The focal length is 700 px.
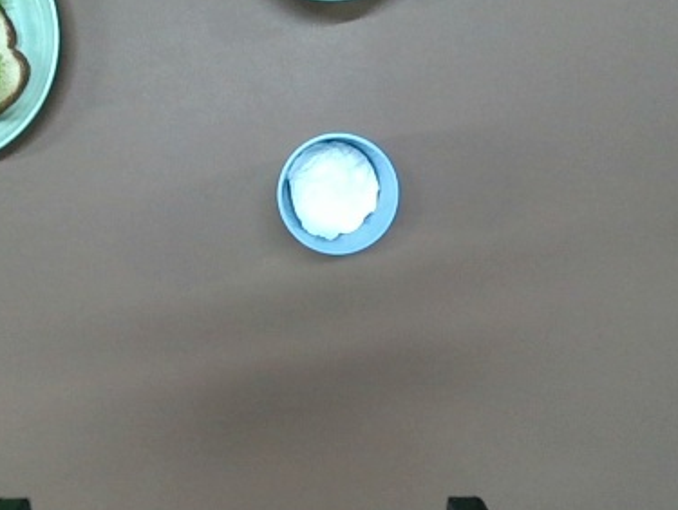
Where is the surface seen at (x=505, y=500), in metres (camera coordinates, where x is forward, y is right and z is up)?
(0.611, 0.141, -0.209)

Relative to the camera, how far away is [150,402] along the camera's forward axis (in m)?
0.577

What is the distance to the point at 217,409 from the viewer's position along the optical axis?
58.2 cm

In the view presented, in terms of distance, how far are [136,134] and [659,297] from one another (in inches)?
17.36

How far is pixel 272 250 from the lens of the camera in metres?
0.562

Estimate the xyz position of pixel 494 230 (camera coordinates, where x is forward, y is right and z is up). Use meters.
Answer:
(0.571, 0.123, 0.020)

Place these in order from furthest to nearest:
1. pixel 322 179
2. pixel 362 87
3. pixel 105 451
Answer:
pixel 105 451
pixel 362 87
pixel 322 179

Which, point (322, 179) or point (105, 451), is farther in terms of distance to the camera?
point (105, 451)

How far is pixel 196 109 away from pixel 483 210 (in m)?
0.241

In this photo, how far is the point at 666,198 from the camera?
1.886 ft

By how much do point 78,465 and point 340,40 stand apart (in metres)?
0.413

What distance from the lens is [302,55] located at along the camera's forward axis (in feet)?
1.767

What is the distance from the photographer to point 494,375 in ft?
1.941

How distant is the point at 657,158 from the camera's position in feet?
1.867

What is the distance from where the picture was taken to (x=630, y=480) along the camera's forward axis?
0.615m

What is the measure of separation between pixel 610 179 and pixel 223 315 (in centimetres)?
32.7

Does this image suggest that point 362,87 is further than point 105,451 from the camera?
No

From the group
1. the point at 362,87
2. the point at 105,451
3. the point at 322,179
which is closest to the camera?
the point at 322,179

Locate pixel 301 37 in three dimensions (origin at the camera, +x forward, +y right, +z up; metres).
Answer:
(0.536, -0.030, 0.168)

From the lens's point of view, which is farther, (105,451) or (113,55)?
(105,451)

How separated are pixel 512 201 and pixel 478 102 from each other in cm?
8.3

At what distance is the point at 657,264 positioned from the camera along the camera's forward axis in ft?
1.916

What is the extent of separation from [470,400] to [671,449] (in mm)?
177
